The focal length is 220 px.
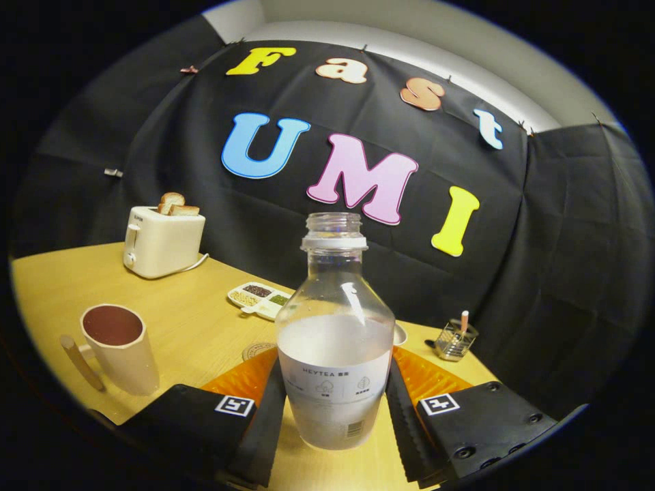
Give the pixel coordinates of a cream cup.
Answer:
(119, 348)

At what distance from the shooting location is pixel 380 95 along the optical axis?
702 mm

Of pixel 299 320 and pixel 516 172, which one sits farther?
pixel 516 172

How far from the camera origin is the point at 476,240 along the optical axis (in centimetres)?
75.3

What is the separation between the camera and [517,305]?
2.178 ft

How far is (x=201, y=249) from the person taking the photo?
0.74 meters

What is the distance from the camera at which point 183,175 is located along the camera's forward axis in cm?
71.7

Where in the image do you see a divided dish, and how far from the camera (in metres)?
[258,298], 0.451 metres

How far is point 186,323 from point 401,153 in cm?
85.4

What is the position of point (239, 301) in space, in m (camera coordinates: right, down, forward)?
(-0.183, 0.128, 0.421)

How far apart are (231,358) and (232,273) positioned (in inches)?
15.10

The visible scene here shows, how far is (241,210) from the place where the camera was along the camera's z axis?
733 millimetres

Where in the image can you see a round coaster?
[256, 351]

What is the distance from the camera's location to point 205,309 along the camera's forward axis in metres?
0.37

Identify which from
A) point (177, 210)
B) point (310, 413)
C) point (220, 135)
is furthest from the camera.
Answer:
point (220, 135)

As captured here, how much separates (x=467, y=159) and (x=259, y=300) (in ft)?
3.11

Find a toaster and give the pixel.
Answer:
[163,240]

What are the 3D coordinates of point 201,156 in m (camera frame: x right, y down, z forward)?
(-0.497, -0.404, 0.712)

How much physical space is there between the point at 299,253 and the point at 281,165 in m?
0.36

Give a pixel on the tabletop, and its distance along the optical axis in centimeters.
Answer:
(183, 328), 29.3 centimeters

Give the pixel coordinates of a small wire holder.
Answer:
(455, 340)

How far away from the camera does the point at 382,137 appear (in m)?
0.72

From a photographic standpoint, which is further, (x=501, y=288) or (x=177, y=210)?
(x=501, y=288)
